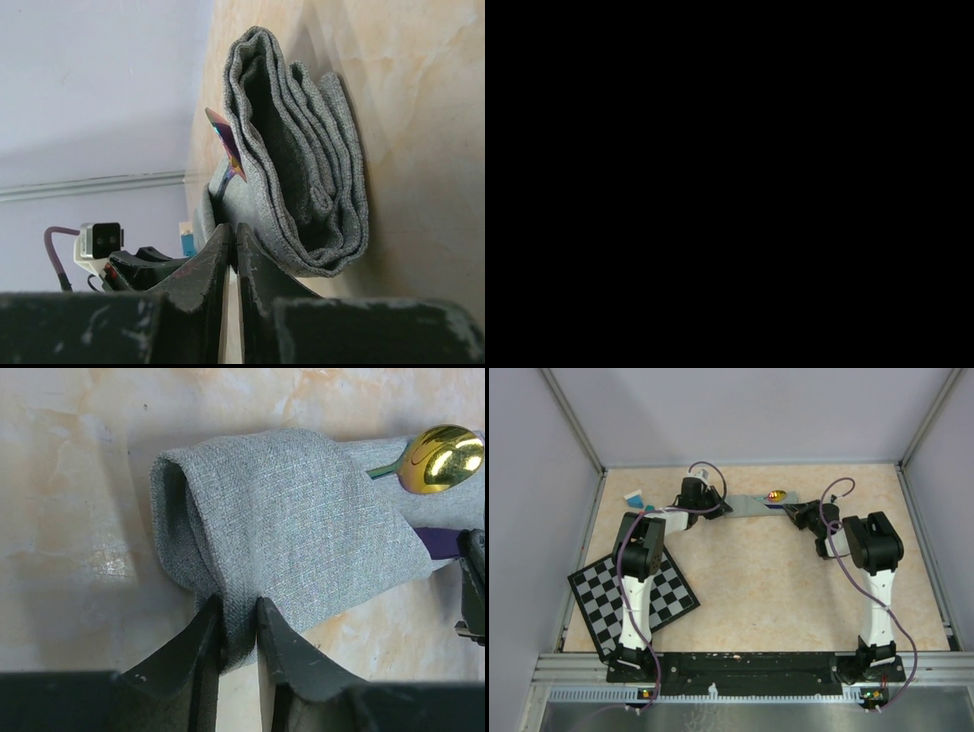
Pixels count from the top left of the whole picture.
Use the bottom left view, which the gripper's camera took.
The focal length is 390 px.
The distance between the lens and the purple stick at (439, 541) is 24.5 cm.
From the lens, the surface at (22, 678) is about 3.3 cm away.
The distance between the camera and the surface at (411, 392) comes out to 25.6 cm.
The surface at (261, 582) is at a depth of 14.0 cm.
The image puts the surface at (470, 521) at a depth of 27.9 cm.
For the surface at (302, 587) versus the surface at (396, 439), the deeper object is the surface at (396, 439).
